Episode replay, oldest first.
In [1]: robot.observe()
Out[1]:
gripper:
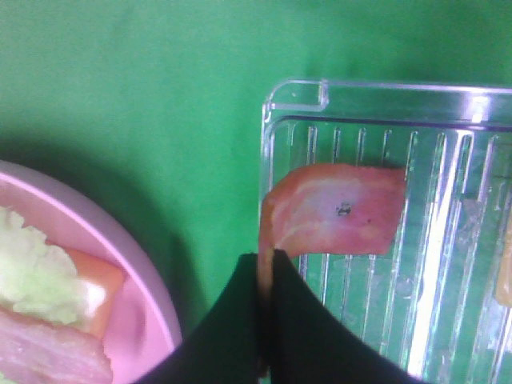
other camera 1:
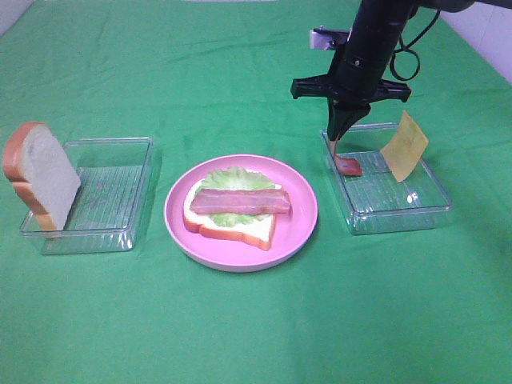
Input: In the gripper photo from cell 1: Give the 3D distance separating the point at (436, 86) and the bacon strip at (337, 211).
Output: About 6.9 centimetres
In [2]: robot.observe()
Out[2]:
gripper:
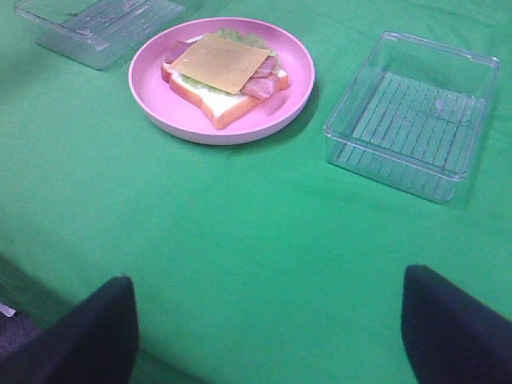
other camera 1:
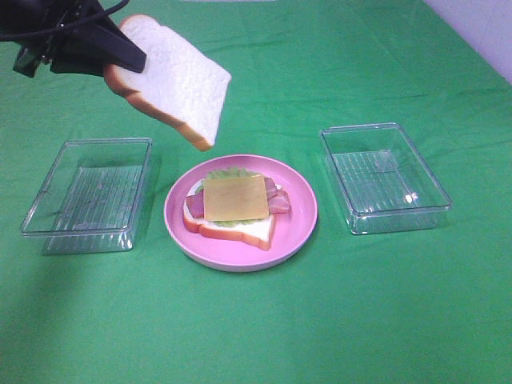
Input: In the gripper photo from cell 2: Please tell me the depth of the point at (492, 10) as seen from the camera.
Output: About 64.5 centimetres
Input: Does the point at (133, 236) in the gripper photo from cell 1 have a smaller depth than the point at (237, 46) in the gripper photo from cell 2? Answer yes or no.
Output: Yes
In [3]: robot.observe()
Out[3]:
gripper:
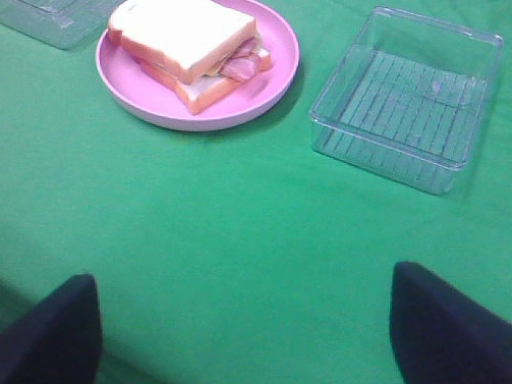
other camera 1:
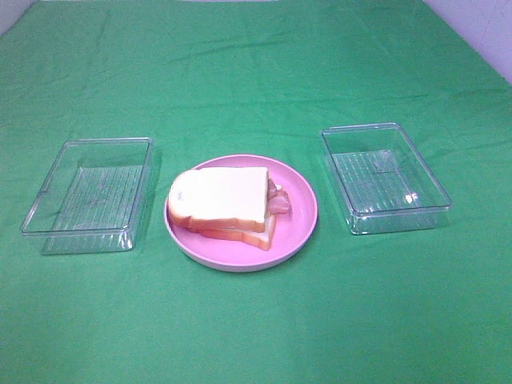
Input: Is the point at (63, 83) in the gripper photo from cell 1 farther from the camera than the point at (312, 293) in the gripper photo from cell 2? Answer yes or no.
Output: No
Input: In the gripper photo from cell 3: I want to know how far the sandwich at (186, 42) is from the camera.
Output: About 47.9 centimetres
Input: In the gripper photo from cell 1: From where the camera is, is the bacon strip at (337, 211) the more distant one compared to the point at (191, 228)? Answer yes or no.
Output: No
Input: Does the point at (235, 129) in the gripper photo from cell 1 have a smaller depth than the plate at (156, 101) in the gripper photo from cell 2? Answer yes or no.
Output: Yes
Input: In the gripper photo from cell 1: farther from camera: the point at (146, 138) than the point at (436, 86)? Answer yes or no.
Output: Yes
